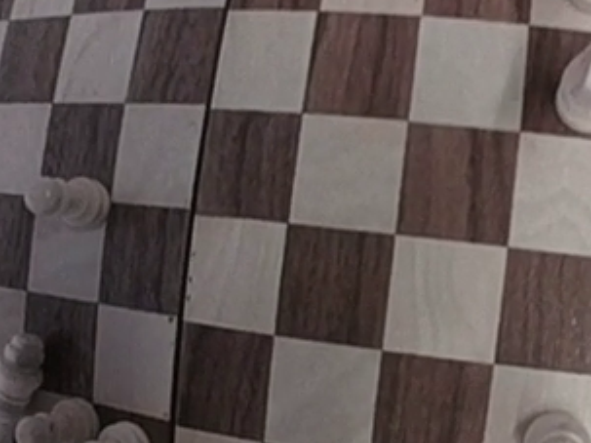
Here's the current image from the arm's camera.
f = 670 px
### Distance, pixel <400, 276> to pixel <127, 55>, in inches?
4.3 in.

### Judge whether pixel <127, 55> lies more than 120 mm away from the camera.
Yes.

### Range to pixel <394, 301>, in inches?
6.7 in.

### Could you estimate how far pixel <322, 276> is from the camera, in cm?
17.7 cm.

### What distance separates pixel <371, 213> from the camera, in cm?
17.5 cm.

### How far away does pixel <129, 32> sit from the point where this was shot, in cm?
20.4 cm.

